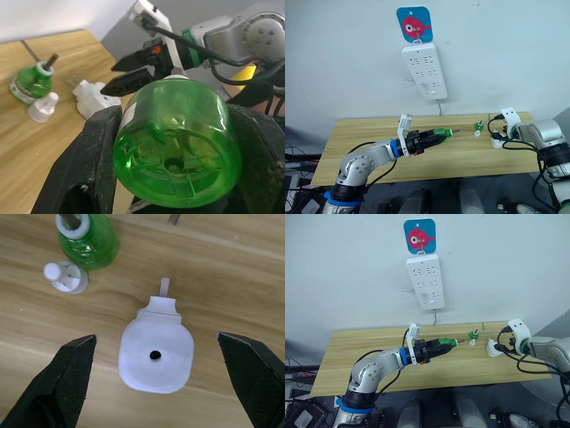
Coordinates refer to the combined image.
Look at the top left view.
(1) Compared to 0.023 metres, is the green bottle at 175,142 wider?
a. Yes
b. No
Solution: a.
